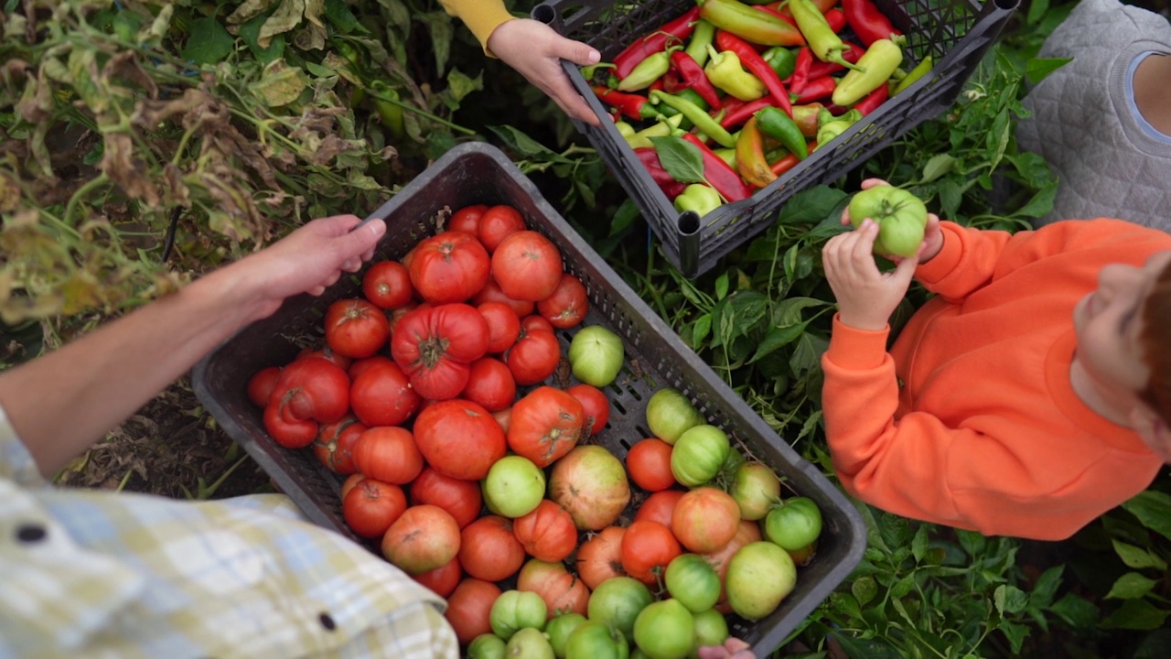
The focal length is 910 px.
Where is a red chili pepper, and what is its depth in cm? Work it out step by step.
Location: (756, 67)
Opposite edges: (720, 29), (791, 115)
Apparent size = √((791 − 720)² + (115 − 29)²) = 112 px
True size ≈ 11.8 cm
Distance = focal length × true size ÷ apparent size = 910 × 11.8 ÷ 112 = 95.9 cm
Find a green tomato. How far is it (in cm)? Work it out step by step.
Location: (891, 218)
Opposite edges: (861, 191), (919, 243)
Apparent size = √((919 − 861)² + (243 − 191)²) = 78 px
True size ≈ 6.3 cm
Distance = focal length × true size ÷ apparent size = 910 × 6.3 ÷ 78 = 73.5 cm
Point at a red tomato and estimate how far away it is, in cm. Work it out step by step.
Location: (439, 347)
Opposite edges: (411, 386), (475, 307)
Apparent size = √((475 − 411)² + (386 − 307)²) = 102 px
True size ≈ 9.1 cm
Distance = focal length × true size ÷ apparent size = 910 × 9.1 ÷ 102 = 81.2 cm
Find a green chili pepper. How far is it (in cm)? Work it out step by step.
Location: (695, 117)
Opposite edges: (652, 91), (735, 143)
Apparent size = √((735 − 652)² + (143 − 91)²) = 98 px
True size ≈ 10.2 cm
Distance = focal length × true size ÷ apparent size = 910 × 10.2 ÷ 98 = 94.7 cm
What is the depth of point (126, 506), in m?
0.584
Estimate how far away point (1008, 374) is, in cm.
72.4
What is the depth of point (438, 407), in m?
0.809
